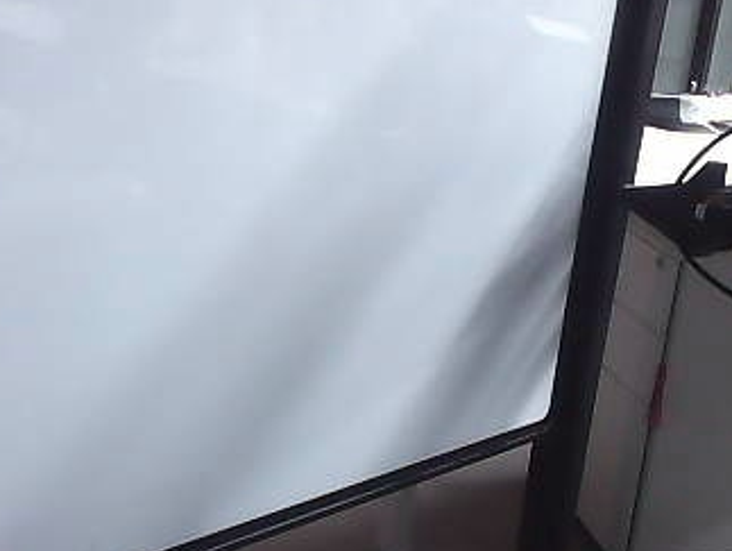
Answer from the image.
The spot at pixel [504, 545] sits 71.6 in from the camera.
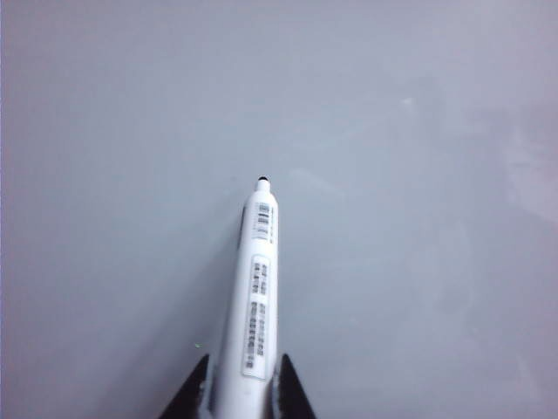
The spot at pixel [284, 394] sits 3.3 in from the camera.
